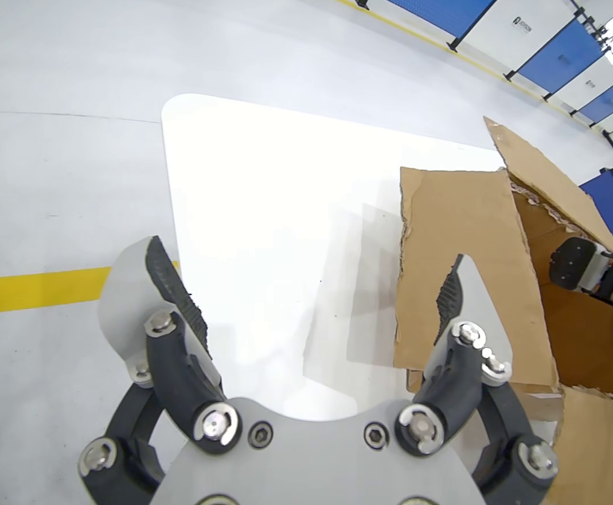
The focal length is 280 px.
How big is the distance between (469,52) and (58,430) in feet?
15.549

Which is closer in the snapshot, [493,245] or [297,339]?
[493,245]

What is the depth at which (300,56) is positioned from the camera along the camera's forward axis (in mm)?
1698

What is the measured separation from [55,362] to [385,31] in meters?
3.267

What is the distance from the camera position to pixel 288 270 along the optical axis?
1.015ft

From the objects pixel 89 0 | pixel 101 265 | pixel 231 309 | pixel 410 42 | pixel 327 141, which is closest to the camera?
pixel 231 309

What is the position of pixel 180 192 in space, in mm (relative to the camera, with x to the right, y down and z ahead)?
(-132, -63, 288)

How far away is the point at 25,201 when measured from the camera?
812mm

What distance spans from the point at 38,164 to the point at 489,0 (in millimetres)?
4128

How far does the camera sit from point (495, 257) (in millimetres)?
202

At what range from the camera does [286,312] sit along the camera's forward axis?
290mm

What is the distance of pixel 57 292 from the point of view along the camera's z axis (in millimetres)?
776

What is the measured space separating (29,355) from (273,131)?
875 mm

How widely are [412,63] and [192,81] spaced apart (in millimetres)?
2159

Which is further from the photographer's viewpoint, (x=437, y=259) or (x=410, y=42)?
(x=410, y=42)

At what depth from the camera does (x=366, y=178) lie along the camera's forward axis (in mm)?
429

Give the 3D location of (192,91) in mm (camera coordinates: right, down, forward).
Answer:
(-523, -741, 1231)

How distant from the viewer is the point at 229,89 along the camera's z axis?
1.339m

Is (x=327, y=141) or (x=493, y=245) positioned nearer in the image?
(x=493, y=245)

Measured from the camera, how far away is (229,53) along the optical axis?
142.8 cm

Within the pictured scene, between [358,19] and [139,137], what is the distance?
2341mm

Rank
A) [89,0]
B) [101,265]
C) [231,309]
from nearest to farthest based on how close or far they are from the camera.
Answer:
[231,309] → [101,265] → [89,0]

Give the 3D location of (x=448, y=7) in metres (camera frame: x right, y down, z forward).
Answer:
(1.500, -2.601, 2.615)
